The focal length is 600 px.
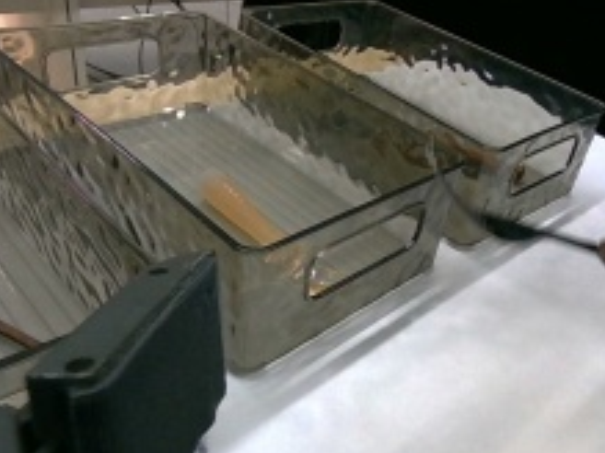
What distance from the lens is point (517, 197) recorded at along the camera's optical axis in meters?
0.392

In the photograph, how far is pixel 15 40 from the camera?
0.399m

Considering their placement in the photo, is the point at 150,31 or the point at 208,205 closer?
the point at 208,205

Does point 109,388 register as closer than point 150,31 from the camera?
Yes

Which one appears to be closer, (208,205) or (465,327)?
(465,327)

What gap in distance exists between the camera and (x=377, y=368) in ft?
0.971

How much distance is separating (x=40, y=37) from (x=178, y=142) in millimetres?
106

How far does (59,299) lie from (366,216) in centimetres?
15.5

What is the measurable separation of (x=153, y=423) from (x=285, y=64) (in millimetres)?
372

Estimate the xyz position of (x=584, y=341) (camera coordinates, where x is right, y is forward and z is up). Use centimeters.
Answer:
(16.2, 32.3, -6.6)

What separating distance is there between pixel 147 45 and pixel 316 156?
14.9 centimetres

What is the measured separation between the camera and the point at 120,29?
437mm

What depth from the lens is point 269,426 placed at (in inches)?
10.42

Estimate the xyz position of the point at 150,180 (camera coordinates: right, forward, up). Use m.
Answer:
(-0.066, 0.283, 0.020)

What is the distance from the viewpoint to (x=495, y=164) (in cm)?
34.9

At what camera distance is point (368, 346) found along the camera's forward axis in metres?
0.308

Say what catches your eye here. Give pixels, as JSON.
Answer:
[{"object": "thin dark shaft", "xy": [540, 236]}]

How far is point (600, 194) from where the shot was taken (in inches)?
18.20
